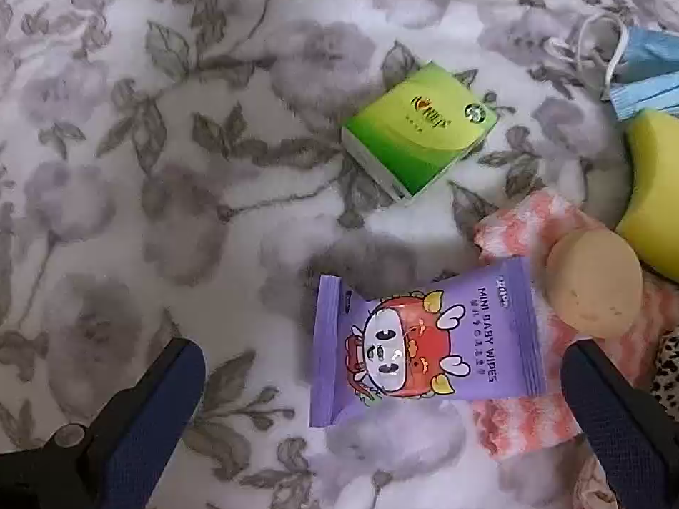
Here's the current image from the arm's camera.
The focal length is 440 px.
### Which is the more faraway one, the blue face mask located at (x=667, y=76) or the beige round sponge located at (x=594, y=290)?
The blue face mask

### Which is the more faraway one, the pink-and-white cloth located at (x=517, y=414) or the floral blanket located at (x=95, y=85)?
The floral blanket

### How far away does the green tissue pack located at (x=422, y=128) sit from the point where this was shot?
20.0 centimeters

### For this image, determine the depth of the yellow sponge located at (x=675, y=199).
18.6 centimeters

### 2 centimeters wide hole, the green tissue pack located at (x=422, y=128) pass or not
No

